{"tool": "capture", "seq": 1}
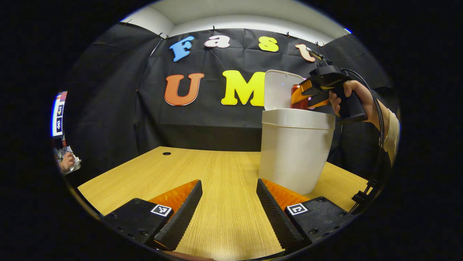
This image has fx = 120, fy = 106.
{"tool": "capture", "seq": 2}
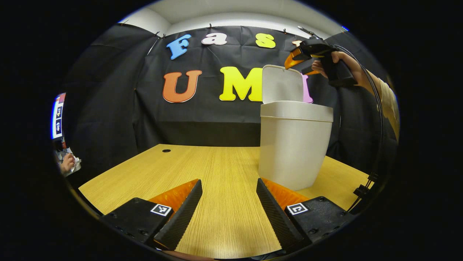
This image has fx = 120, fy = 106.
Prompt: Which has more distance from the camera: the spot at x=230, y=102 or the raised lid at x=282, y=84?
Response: the spot at x=230, y=102

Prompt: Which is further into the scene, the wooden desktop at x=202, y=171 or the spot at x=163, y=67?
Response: the spot at x=163, y=67

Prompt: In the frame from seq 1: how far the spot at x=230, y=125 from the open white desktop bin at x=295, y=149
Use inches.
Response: approx. 20.1 in

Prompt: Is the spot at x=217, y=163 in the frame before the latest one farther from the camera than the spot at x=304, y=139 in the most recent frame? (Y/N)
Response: Y

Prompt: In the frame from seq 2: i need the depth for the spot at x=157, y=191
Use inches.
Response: approx. 9.5 in

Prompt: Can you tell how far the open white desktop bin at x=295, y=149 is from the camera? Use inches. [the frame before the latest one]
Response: approx. 9.0 in

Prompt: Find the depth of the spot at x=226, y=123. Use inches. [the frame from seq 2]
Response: approx. 27.9 in

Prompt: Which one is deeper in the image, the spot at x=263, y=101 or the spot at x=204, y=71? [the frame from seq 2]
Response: the spot at x=204, y=71

